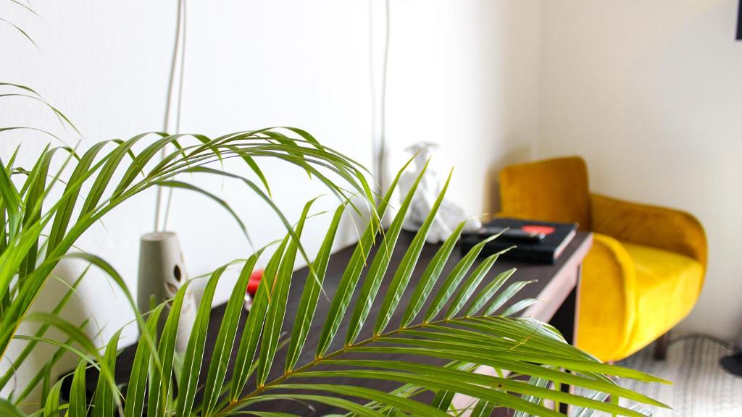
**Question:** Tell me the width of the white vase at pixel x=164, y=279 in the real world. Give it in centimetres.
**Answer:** 8.9 cm

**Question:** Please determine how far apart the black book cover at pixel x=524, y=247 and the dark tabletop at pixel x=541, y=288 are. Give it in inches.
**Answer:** 9.1 in

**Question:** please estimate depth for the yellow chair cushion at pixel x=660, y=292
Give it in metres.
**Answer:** 3.038 m

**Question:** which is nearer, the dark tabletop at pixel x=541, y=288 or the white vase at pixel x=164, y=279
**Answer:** the white vase

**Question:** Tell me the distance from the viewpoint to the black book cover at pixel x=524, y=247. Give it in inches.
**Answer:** 93.1 in

